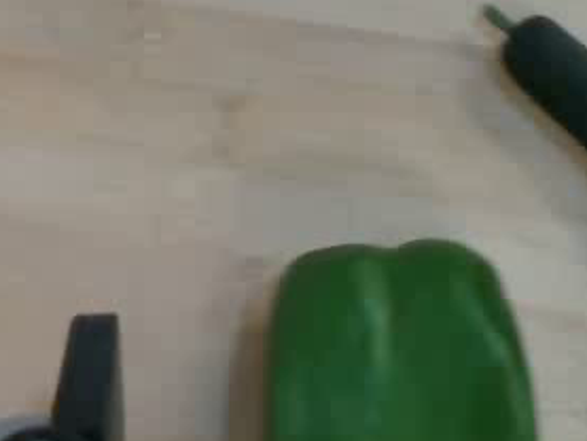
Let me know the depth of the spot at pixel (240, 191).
35.7 cm
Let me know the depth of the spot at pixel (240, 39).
36.8 cm
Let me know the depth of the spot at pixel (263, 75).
36.5 cm
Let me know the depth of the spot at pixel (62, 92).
36.5 cm
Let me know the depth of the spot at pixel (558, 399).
34.0 cm
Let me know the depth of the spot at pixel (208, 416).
34.2 cm
